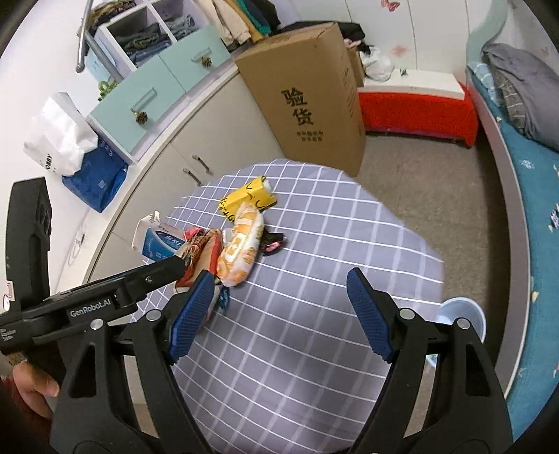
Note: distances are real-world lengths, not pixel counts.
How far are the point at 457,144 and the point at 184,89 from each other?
1.617m

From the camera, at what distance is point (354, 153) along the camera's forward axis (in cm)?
108.0

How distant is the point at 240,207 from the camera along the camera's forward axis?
1.155ft

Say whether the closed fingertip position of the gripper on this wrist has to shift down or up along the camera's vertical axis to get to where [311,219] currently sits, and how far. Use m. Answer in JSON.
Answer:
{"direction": "up", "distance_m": 0.030}

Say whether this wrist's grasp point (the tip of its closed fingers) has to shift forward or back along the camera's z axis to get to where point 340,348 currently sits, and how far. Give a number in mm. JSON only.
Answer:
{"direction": "forward", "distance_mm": 89}

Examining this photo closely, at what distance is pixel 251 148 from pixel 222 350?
977 millimetres

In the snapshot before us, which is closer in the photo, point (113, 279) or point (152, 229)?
point (113, 279)

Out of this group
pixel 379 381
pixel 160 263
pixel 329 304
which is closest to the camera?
pixel 160 263

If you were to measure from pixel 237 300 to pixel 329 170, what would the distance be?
26.9 cm

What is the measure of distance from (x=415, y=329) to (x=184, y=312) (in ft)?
0.300

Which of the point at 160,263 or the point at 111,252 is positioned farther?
the point at 111,252

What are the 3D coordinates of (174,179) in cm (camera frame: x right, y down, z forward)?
(-40.2, -13.4, 73.4)

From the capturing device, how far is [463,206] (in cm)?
83.7

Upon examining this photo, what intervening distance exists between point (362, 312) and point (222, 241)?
0.294 metres

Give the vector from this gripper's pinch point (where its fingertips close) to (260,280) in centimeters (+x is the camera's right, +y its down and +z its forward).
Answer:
(-3.3, 6.2, 18.4)

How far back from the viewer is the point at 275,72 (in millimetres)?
794

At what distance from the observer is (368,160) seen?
1.238 meters

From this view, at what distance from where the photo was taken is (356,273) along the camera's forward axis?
0.345 ft

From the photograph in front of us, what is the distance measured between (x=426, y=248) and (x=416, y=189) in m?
0.953

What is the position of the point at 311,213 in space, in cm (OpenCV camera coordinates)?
(4.7, -0.3, 34.2)

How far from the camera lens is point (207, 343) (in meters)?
0.283

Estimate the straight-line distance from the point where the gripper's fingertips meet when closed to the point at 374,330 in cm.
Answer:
6.7

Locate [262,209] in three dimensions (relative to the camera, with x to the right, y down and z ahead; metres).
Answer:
(-0.035, -0.011, 0.388)

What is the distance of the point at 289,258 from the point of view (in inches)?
12.42

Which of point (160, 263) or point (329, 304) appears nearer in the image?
point (160, 263)

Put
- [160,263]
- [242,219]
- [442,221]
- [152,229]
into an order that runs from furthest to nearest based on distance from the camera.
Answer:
[442,221], [152,229], [242,219], [160,263]

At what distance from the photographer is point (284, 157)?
1357 mm
